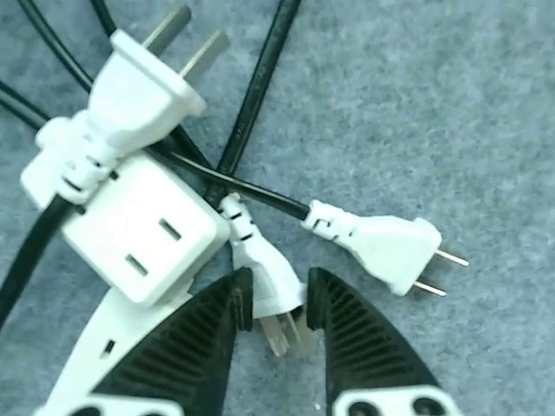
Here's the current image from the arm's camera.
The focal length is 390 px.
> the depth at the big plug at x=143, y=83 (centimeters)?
11 centimeters.
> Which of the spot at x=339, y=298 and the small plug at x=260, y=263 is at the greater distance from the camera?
The small plug at x=260, y=263.
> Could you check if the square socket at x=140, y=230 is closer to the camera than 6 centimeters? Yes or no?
No.
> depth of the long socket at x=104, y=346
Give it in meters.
0.14 meters.
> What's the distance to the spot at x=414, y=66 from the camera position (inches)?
5 inches.
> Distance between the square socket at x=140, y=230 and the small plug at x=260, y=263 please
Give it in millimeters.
42 millimeters.
